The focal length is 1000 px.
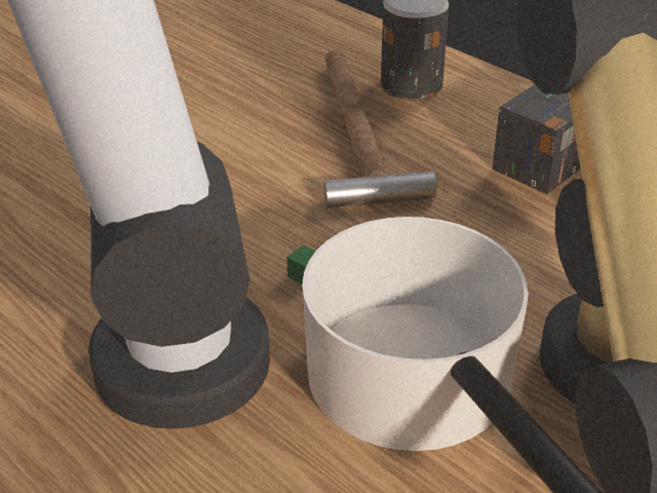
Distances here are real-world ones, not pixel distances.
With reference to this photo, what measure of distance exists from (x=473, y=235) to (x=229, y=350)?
217 mm

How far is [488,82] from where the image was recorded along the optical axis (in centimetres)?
119.7

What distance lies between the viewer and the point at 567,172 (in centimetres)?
102.5

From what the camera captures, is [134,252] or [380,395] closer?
[134,252]

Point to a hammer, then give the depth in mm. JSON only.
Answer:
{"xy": [368, 153], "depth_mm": 1027}

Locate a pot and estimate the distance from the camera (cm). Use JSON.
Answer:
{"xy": [423, 316], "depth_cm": 86.1}

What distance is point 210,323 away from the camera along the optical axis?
71.9 cm

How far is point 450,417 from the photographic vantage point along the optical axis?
0.730 m

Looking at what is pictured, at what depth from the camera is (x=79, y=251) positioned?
942 mm

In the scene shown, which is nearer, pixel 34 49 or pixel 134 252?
pixel 34 49

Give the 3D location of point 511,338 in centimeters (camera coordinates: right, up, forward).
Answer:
(13.2, -6.6, 72.0)

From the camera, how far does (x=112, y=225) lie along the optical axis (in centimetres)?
68.0

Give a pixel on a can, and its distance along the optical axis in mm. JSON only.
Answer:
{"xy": [414, 47], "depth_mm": 1117}

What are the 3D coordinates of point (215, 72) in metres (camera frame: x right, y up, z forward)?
(-0.139, 0.213, 1.220)

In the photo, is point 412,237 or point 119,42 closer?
point 119,42

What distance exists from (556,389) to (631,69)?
0.260 metres

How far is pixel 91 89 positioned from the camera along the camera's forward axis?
610mm

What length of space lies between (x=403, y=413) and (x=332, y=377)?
59 mm

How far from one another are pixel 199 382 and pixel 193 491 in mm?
82

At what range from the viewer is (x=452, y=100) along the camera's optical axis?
1164mm
